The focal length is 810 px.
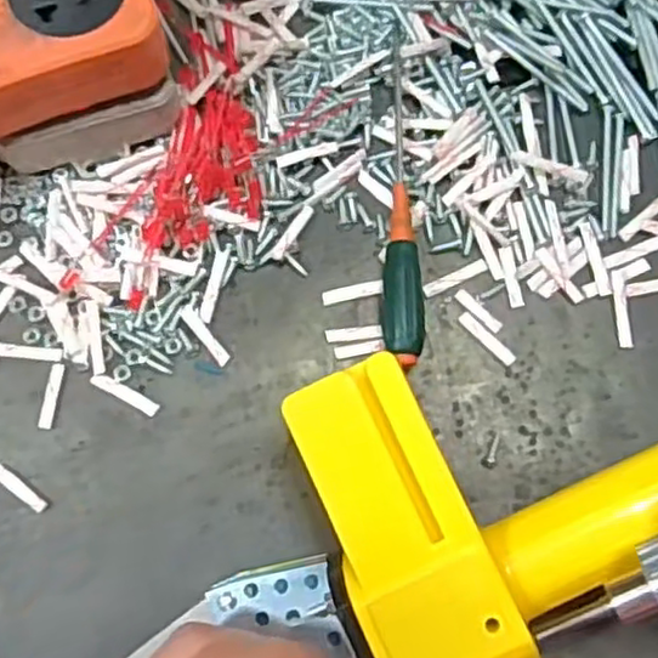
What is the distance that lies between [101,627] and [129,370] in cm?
9.7

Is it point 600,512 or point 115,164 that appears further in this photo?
point 115,164

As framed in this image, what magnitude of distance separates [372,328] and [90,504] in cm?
13.1

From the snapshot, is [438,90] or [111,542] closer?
[111,542]

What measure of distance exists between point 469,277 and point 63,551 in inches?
7.66

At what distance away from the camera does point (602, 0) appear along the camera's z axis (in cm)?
35.7

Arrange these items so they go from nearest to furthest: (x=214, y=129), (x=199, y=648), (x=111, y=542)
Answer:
(x=199, y=648) → (x=111, y=542) → (x=214, y=129)

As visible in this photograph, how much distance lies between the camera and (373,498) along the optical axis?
0.26 meters

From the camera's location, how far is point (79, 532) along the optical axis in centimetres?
31.3

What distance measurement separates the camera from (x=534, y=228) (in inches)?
13.38

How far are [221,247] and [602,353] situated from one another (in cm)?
16.4

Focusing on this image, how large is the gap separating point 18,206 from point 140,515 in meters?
0.14

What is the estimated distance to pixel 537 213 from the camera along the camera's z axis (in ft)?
1.12

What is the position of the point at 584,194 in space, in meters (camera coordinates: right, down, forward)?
(0.110, -0.058, 0.344)

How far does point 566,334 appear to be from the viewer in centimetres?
33.3

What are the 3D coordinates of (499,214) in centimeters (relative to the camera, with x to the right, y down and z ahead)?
(7.2, -4.9, 34.1)

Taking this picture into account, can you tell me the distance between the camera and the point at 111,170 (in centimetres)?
33.9

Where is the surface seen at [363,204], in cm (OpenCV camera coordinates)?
(1.5, -5.4, 34.4)

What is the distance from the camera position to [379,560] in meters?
0.26

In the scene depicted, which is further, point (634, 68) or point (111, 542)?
point (634, 68)

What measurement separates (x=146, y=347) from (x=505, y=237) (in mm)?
157

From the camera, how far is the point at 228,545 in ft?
1.02

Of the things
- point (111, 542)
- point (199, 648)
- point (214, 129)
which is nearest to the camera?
point (199, 648)
